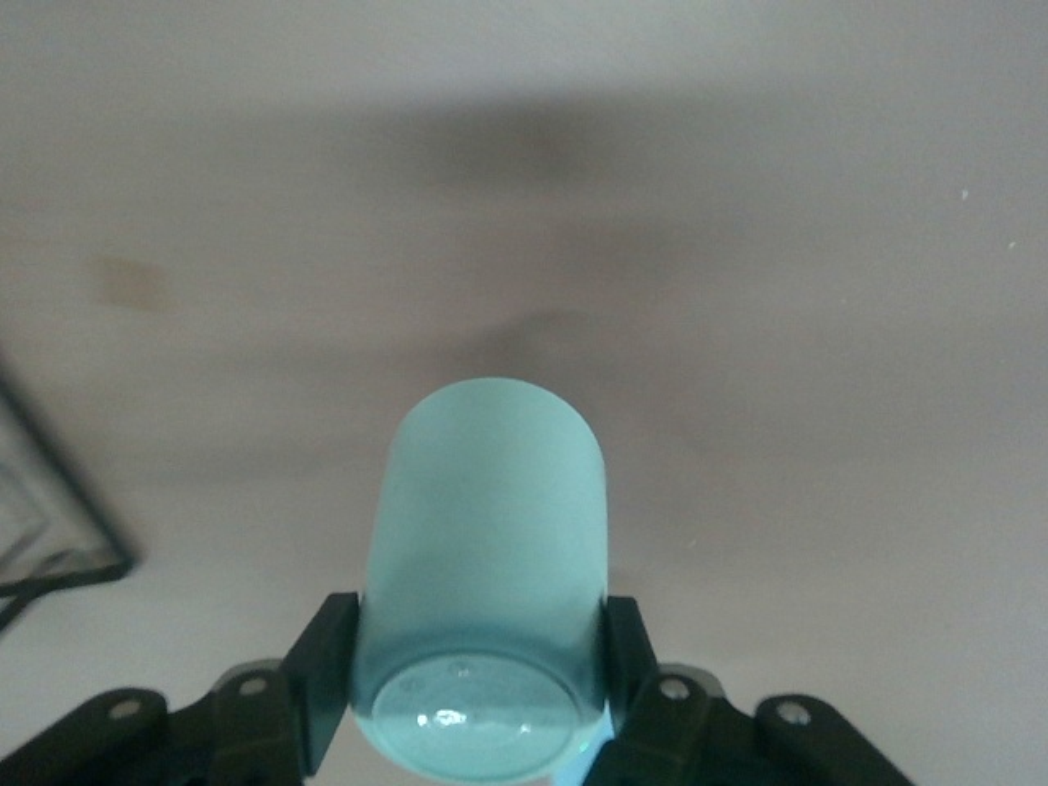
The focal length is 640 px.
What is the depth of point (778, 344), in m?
0.277
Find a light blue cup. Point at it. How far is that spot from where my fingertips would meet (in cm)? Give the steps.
Where the fingertips would meet: at (486, 626), depth: about 16.4 cm
Light blue cup: at (478, 680), depth: about 12.2 cm
Forward = object depth - fingertip depth = 12.2 - 16.4 = -4.2 cm
Right of the fingertips: about 0.1 cm
Down from the fingertips: about -0.5 cm
Total distance = sqrt(forward^2 + right^2 + down^2) = sqrt((-4.2)^2 + 0.1^2 + (-0.5)^2) = 4.2 cm
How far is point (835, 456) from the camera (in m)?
0.304
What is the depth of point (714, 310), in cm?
27.0
